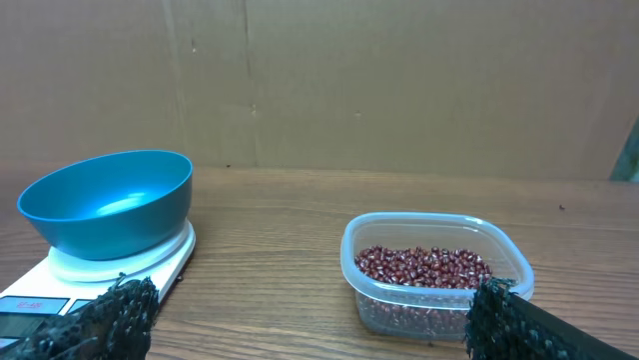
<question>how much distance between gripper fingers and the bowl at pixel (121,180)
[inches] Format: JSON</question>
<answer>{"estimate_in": 16.5}</answer>
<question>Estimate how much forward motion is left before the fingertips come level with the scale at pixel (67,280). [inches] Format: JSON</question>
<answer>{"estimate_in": 6.9}</answer>
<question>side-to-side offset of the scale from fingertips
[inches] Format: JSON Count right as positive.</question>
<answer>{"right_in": -9.8}</answer>
